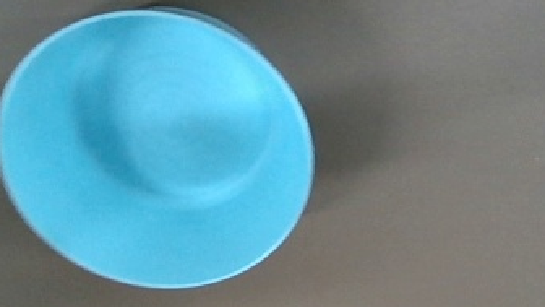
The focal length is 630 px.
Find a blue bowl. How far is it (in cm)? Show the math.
Position in the image: (154, 150)
Edge pixels: (154, 10), (154, 286)
Size in the image = 286 - 10 = 276 px
Physical size: about 11.8 cm
Distance = focal length * physical size / size in the image = 630 * 11.8 / 276 = 26.9 cm
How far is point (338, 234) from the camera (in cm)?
31.7
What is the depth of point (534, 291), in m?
0.331
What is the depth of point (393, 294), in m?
0.334
